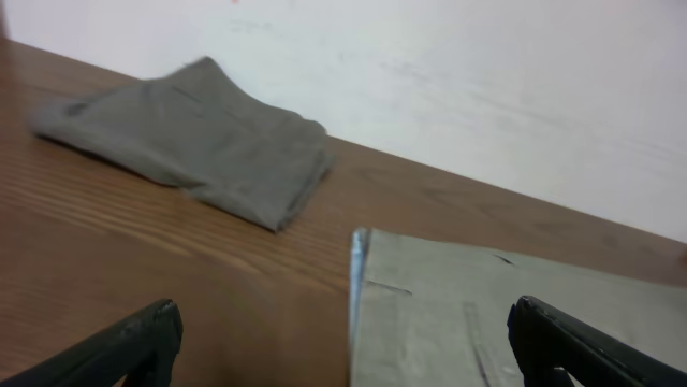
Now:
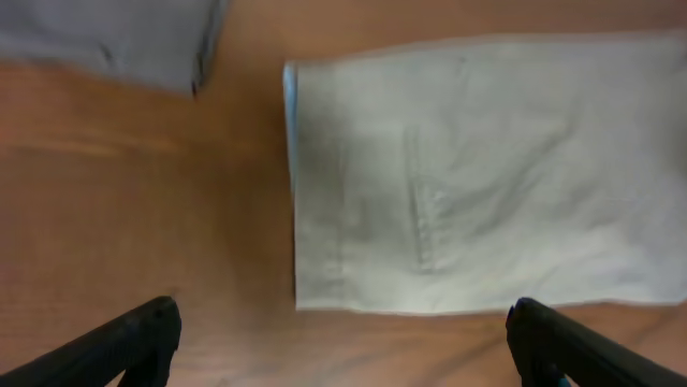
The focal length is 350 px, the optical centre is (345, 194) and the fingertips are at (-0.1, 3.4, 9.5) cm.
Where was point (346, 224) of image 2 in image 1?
[408, 375]
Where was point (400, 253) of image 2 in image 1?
out of view
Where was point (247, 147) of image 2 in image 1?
[310, 283]
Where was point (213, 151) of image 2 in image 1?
[281, 277]
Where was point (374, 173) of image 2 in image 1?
[437, 333]
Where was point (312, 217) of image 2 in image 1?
[372, 359]
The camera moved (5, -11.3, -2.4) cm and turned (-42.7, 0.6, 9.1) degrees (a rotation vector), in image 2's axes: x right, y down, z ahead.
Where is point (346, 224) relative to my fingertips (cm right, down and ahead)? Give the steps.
Same point in image 1: (408, 375)
Lens distortion: small
With the camera's turn undone = (408, 375) rotated by (42.7, -0.6, -9.1) degrees = (405, 88)
Shift in y = 88 - 224 = -136 px
Pixels from centre = 88 - 194 = -106 px
Depth = (focal length × move down - pixels from centre × move ahead) / shift = (350 × (-11.3) - (-106) × (-2.4)) / (-136) = (-3955 - 254.4) / (-136) = -4209.4 / (-136) = 31.0 cm
Right of the camera = (x - centre x) × depth / focal length = (346 - 345) × 31.0 / 350 = 0.1 cm
Down from the camera = (y - centre y) × depth / focal length = (224 - 194) × 31.0 / 350 = 2.7 cm
From the fingertips = (right, down, depth) - fingertips = (0.1, 2.7, 31.0) - (-0.1, 3.4, 9.5) = (0.2, -0.7, 21.5) cm
Would the fingertips close on that exact spot? no
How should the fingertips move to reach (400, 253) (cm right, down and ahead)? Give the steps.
Same point in image 1: out of view, so can't triangulate
Depth by eye ≈ 31.8 cm
Right of the camera = (x - centre x) × depth / focal length = (400 - 345) × 31.8 / 350 = 5.0 cm
Down from the camera = (y - centre y) × depth / focal length = (253 - 194) × 31.8 / 350 = 5.4 cm
From the fingertips = (right, down, depth) - fingertips = (5.0, 5.4, 31.8) - (-0.1, 3.4, 9.5) = (5.1, 2.0, 22.3) cm
Would the fingertips close on that exact spot? no
